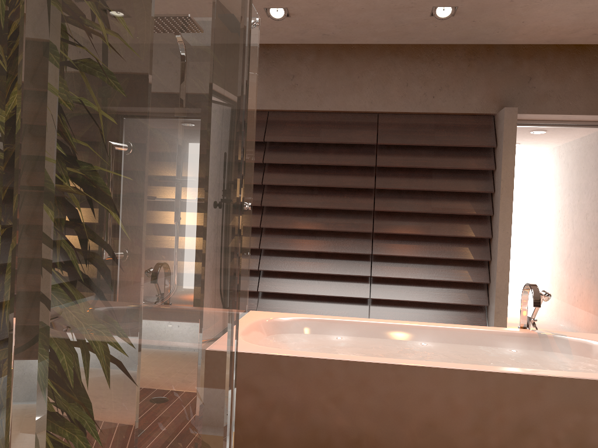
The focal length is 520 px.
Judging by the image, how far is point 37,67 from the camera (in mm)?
218

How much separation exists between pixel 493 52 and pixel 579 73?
0.71 meters

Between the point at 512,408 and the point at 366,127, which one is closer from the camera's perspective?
the point at 512,408

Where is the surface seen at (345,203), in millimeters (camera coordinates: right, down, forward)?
(401, -174, 4471)

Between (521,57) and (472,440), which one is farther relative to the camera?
(521,57)

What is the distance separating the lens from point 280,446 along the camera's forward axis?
2096mm

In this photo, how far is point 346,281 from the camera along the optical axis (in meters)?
4.52

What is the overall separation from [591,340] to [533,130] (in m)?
2.50

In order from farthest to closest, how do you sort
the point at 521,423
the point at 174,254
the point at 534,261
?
the point at 534,261 → the point at 521,423 → the point at 174,254

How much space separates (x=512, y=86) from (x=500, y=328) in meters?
2.41

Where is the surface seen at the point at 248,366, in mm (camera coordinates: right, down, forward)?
(-206, 579, 2109)

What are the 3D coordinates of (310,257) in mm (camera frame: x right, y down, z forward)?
(105, 296, 4563)

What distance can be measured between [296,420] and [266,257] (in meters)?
2.58

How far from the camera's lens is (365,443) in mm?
2054

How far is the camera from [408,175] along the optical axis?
4.45 metres

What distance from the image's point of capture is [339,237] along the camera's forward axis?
4.53m

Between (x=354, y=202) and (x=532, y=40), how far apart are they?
6.13ft

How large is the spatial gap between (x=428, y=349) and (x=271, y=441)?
961mm

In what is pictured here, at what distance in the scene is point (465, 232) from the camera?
434cm

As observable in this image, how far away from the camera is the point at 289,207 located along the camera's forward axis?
15.1ft

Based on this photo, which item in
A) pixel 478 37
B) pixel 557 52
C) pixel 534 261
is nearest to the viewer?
pixel 478 37

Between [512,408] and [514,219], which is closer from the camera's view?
[512,408]

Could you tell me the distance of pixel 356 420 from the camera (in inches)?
81.0
